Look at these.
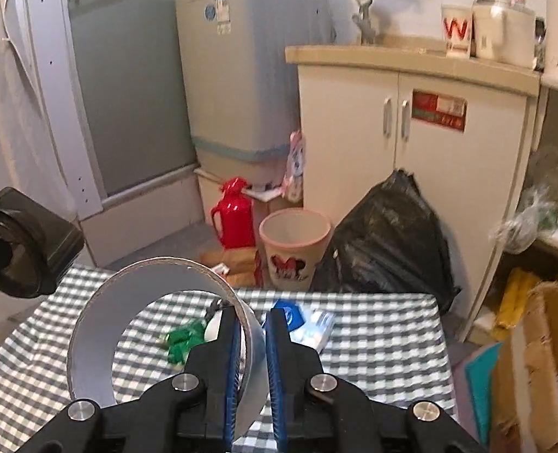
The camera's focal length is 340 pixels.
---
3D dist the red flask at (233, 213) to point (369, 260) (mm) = 502
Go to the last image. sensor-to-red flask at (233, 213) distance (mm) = 1142
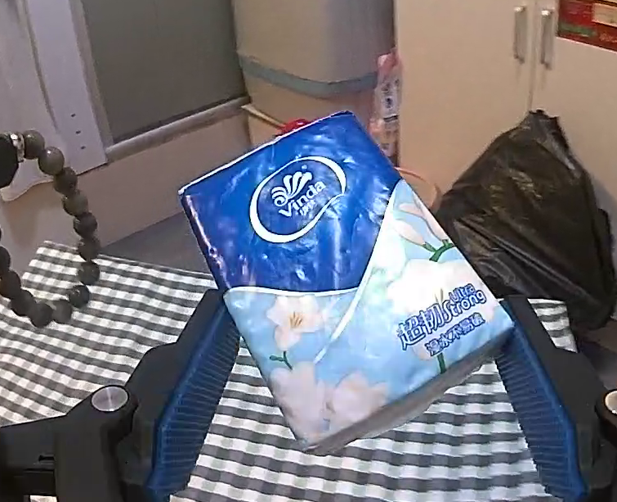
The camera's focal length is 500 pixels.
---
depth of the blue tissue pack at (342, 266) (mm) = 110
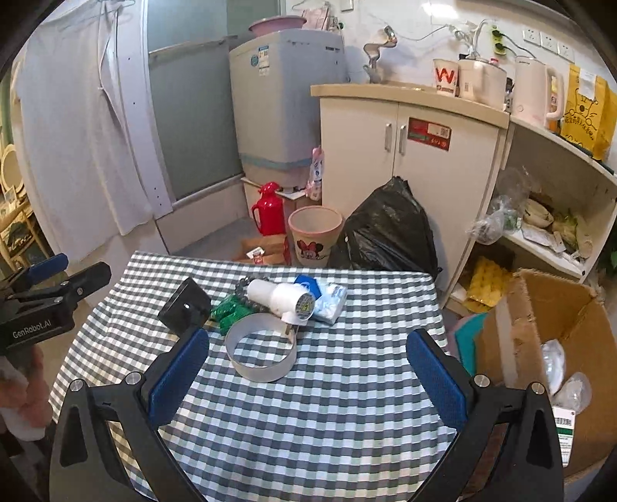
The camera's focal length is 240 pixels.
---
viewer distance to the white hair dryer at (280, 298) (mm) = 272
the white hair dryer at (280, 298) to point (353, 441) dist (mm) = 181
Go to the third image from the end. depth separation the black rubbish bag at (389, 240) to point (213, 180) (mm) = 589
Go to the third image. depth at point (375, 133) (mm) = 736
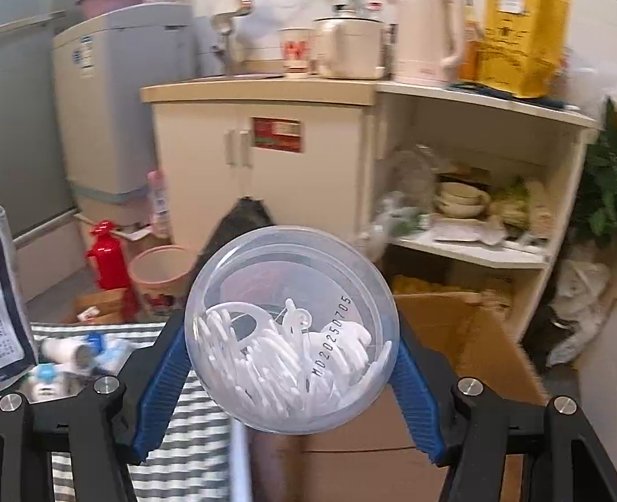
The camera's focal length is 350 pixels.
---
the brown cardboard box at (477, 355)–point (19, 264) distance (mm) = 1620
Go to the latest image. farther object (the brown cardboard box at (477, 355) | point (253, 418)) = brown cardboard box at (477, 355)
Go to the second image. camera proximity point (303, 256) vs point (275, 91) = point (303, 256)
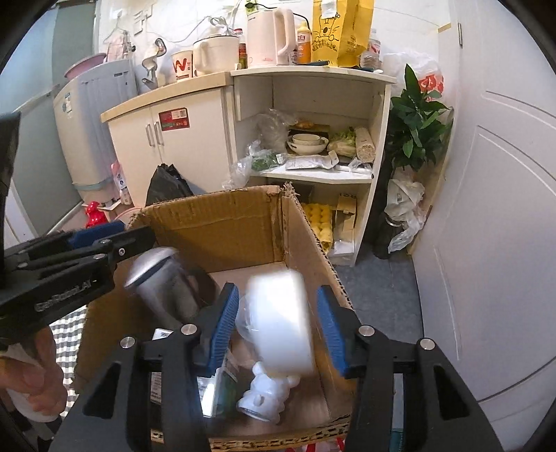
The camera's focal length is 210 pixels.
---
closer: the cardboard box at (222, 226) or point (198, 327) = point (198, 327)
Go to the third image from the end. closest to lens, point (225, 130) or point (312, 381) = point (312, 381)
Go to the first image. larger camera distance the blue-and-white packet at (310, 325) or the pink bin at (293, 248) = pink bin
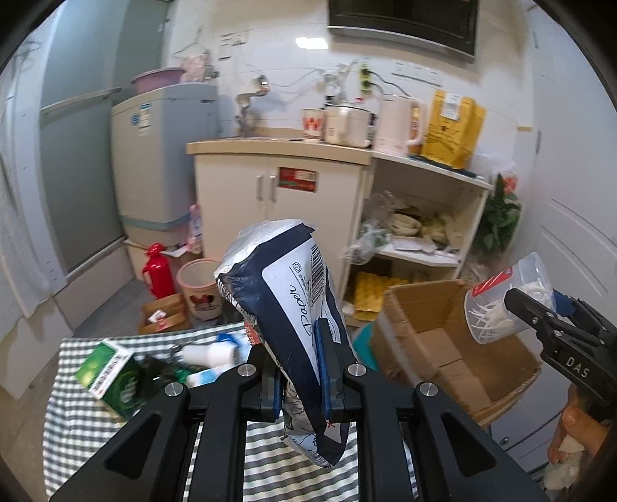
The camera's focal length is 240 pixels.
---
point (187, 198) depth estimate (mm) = 1016
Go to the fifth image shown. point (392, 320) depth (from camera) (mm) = 751
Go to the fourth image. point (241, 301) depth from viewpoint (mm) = 102
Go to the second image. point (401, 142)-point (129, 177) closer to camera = point (401, 142)
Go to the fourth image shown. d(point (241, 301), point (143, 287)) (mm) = 1078
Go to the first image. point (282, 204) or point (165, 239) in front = point (282, 204)
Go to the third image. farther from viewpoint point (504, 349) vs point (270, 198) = point (270, 198)
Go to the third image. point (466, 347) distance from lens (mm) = 297
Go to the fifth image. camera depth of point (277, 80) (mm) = 808
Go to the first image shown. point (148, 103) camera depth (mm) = 1258
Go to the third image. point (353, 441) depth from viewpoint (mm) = 182
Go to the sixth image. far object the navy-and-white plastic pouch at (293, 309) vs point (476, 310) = point (476, 310)
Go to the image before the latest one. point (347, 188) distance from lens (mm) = 1072
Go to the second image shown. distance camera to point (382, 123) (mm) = 1156
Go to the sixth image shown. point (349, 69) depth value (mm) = 845
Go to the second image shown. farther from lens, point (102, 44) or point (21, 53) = point (102, 44)
